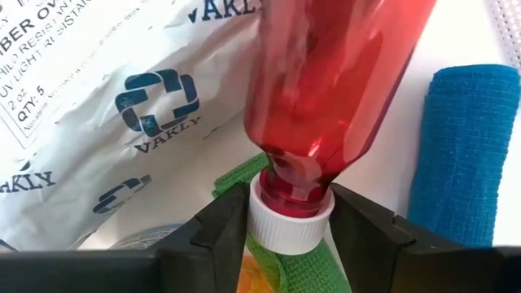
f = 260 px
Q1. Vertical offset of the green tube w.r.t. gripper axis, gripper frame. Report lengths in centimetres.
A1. down 3.0

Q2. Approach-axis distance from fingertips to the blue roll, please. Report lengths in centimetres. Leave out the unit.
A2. 1.1

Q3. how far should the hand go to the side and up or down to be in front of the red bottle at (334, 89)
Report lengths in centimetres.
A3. right 0.7, up 4.7

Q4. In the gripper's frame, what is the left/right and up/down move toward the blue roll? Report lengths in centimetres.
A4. right 7.8, up 1.3

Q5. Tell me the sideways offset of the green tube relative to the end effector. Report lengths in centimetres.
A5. left 0.3

